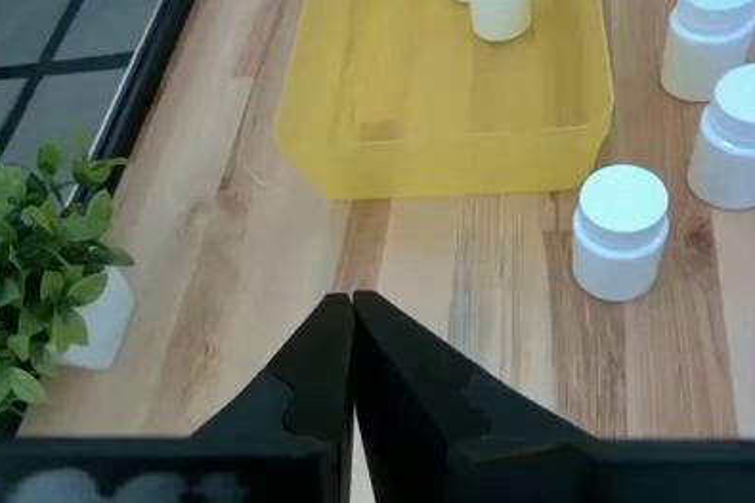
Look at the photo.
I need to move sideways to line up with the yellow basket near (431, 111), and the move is 78 millimeters right.
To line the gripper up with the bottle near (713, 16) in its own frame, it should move 199 millimeters right and 43 millimeters up.
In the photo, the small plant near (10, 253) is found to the left of the gripper.
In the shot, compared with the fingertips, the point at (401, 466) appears lower.
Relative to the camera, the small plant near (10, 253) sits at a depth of 320 millimeters.
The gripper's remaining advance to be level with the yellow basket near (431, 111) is 326 millimeters.
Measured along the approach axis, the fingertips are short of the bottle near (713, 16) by 231 millimeters.
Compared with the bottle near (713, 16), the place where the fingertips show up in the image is lower.
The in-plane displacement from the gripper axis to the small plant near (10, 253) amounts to 162 millimeters left and 74 millimeters down.
